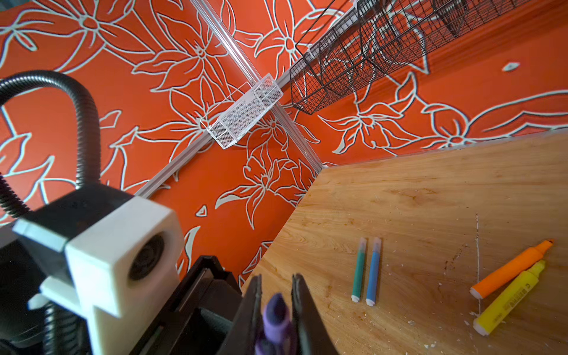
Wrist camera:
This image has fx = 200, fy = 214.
[INFO] depth reading for the green pen at (x=358, y=270): 0.42 m
[INFO] the point at (x=146, y=148) z-depth: 0.61 m
[INFO] camera depth of the point at (x=86, y=14): 0.56 m
[INFO] nearer to lens (the point at (x=97, y=167) / the point at (x=267, y=239)): the point at (x=97, y=167)
[INFO] the point at (x=423, y=340) range from camera: 0.29 m
[INFO] the point at (x=304, y=199) camera depth: 0.81 m
